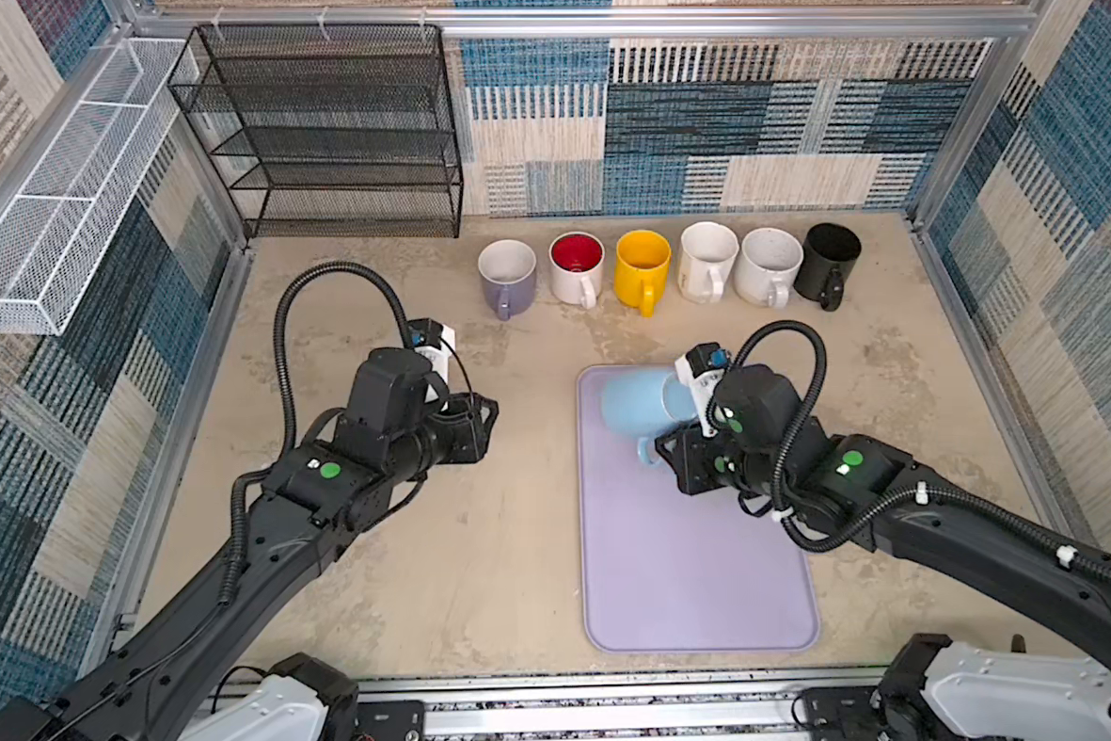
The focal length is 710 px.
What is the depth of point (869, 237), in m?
1.218
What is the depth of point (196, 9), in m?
0.949
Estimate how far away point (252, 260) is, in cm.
120.4
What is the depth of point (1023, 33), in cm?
96.3
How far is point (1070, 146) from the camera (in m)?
0.918
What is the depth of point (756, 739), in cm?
75.8
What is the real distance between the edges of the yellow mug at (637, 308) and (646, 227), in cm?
12.8
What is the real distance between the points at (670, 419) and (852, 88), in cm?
64.1
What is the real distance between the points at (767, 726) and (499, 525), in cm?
37.0
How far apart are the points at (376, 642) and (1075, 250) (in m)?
0.987
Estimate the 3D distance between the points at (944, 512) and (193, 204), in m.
1.105
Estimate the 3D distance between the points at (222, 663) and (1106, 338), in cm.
99.1
